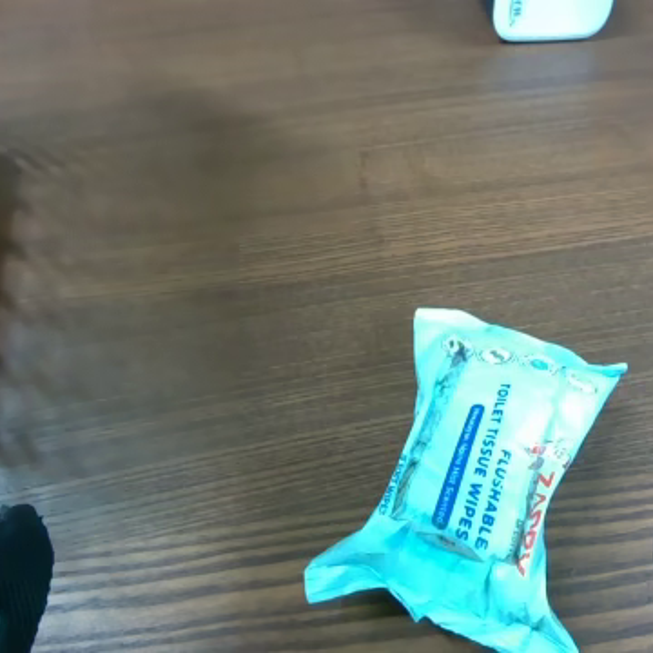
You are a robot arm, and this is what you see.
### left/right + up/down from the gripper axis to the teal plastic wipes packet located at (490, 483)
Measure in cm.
4.1 centimeters to the right; 4.9 centimeters down.

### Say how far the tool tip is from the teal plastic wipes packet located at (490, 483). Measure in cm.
About 9.4 centimeters.

